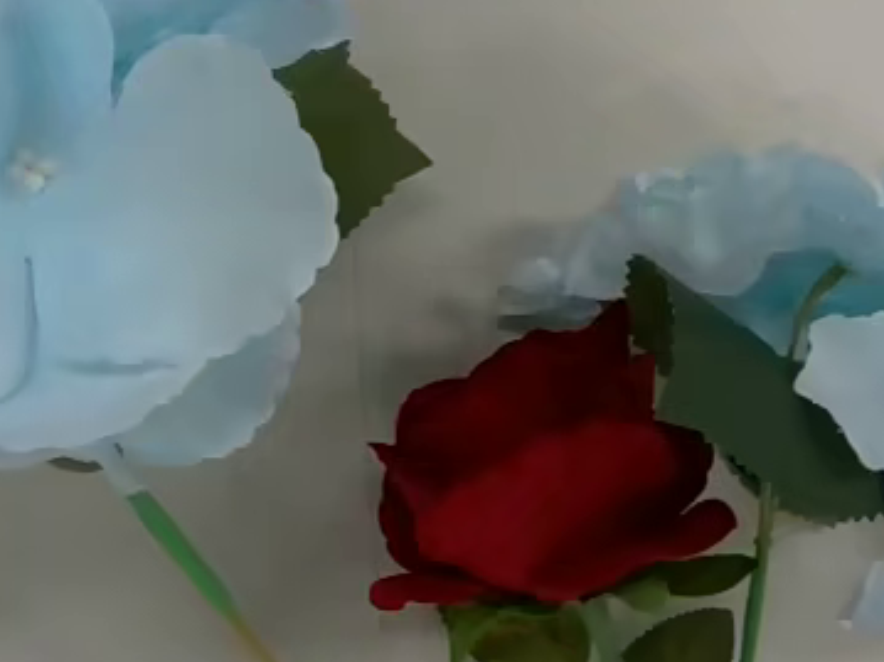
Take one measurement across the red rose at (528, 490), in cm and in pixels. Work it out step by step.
Physical size: about 6.0 cm
Endpoints: (480, 362), (570, 602)
Size in pixels = sqrt((570 - 480)^2 + (602 - 362)^2) = 256 px
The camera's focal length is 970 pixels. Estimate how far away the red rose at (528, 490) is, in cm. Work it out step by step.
Depth = focal length * physical size / size in pixels = 970 * 6.0 / 256 = 22.7 cm
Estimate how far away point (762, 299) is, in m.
0.246
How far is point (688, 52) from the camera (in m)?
0.321
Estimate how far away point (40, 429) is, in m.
0.098
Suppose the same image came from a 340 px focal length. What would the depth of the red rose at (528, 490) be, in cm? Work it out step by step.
Depth = focal length * physical size / size in pixels = 340 * 6.0 / 256 = 8.0 cm
